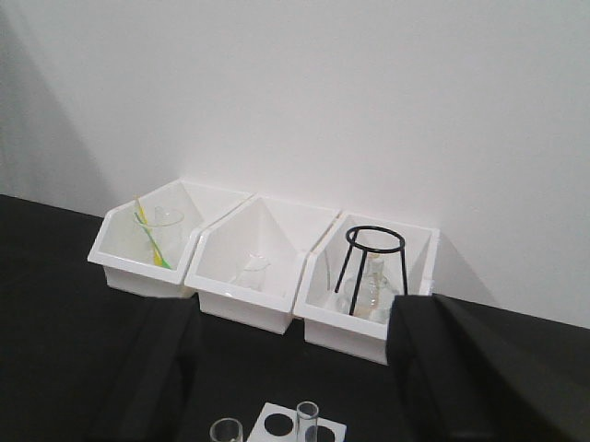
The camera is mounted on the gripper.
Question: So is point 511,361 further from the camera than 40 mm, would you say?
(A) Yes
(B) No
Answer: A

Question: Can you measure point 362,107 to point 511,361?
(A) 647 mm
(B) 367 mm
Answer: A

Question: Tell me whether point 452,291 is closer to the camera than point 449,408.
(A) Yes
(B) No
Answer: B

Question: point 287,122 further from lens than point 482,71
(A) No
(B) Yes
Answer: B

Question: So how far is point 482,71 from point 302,142?
(A) 669 mm
(B) 435 mm
(C) 283 mm
Answer: C

Question: depth of point 362,107
(A) 1115 mm
(B) 700 mm
(C) 1776 mm
(D) 439 mm
Answer: B

Question: How far is point 302,142 from where the picture was taken?
(A) 104 mm
(B) 750 mm
(C) 200 mm
(D) 388 mm
Answer: B

